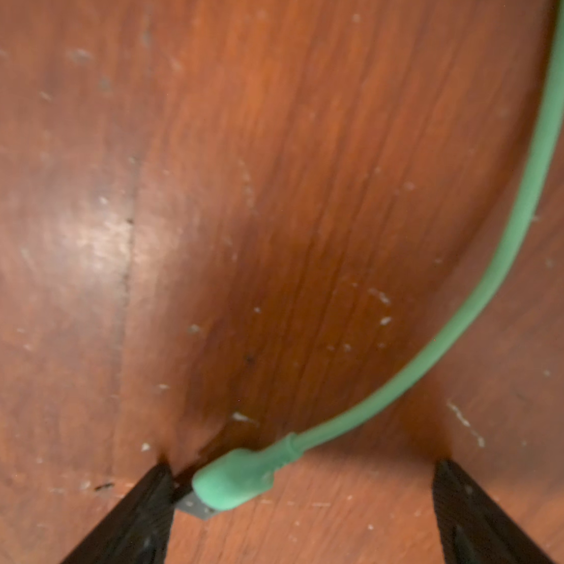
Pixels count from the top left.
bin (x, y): not in this picture
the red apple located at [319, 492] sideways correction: can't see any red apple
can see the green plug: true
